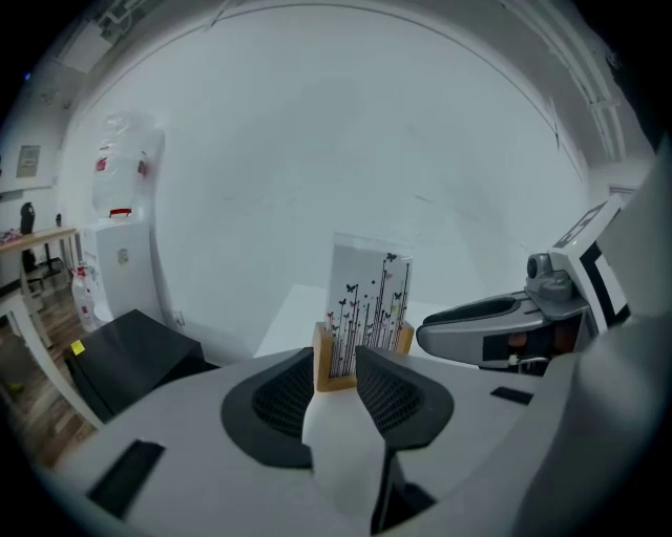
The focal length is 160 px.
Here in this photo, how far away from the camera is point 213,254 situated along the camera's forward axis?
1.752 feet

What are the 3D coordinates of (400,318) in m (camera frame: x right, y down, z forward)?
(0.065, 0.050, 0.151)

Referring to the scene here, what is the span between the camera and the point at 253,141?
427 millimetres

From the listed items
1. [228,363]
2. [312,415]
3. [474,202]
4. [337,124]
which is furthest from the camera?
[228,363]

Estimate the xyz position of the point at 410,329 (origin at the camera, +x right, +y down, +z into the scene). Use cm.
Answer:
(7.6, 6.3, 15.0)

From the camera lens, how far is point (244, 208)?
49.3cm

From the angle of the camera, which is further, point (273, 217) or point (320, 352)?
point (273, 217)

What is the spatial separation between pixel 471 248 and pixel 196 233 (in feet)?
3.74

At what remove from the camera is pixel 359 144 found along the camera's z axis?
1.464 ft

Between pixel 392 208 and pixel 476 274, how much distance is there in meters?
0.51

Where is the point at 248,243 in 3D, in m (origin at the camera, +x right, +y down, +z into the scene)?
(-0.319, -0.091, 0.529)

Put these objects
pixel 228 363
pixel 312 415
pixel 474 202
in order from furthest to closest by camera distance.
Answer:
1. pixel 228 363
2. pixel 474 202
3. pixel 312 415

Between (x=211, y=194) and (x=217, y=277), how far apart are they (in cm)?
32.7

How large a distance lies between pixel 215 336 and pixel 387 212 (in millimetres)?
945

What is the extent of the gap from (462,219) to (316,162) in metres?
0.59

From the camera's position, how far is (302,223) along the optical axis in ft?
1.70

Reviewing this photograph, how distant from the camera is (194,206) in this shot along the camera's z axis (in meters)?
0.48

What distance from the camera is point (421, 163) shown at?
464 mm

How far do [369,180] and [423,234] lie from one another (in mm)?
275

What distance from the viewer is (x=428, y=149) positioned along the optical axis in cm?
44.8

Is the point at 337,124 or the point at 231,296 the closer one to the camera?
the point at 337,124

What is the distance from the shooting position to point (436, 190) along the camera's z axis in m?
0.49

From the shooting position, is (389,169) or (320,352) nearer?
(320,352)
